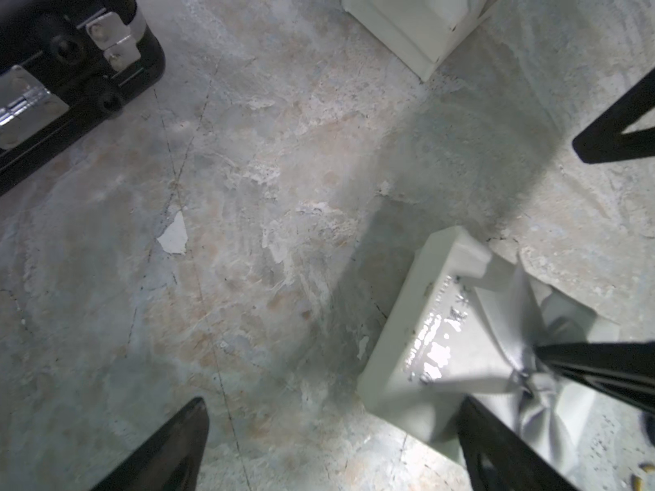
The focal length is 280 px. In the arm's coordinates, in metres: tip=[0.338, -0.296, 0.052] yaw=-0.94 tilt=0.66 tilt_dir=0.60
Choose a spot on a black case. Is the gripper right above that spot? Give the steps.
Black case: pixel (14, 21)
Going straight down, the gripper lands at: (330, 375)
Error right in the picture ≈ -0.117 m
Error up in the picture ≈ 0.128 m
Picture right, in the arm's axes = (cos(yaw), sin(yaw)) = (cos(-0.94), sin(-0.94)) = (0.590, -0.808)
Picture up, in the arm's axes = (-sin(yaw), cos(yaw)) = (0.808, 0.590)
Move = error right * picture right + error up * picture up = -0.117 * (0.590, -0.808) + 0.128 * (0.808, 0.590) = (0.034, 0.170) m
Target = tip + move = (0.338, -0.296) + (0.034, 0.170) = (0.372, -0.126) m
Distance to move = sqrt(0.034^2 + 0.170^2) = 0.173 m
Lined up (within 0.02 m)? 0.173 >= 0.02, so no
